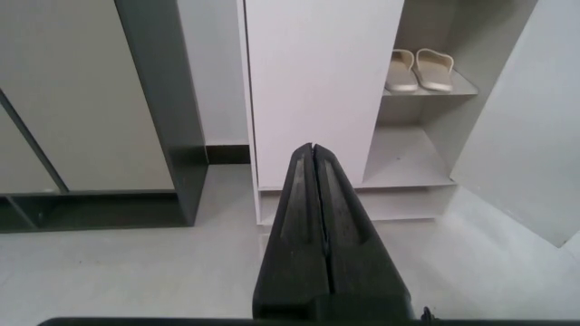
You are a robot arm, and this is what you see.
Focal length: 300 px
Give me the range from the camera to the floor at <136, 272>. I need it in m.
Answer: 0.603 m.
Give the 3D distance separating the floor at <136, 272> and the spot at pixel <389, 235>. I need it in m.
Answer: 0.555 m.
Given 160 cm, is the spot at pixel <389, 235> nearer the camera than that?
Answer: Yes.
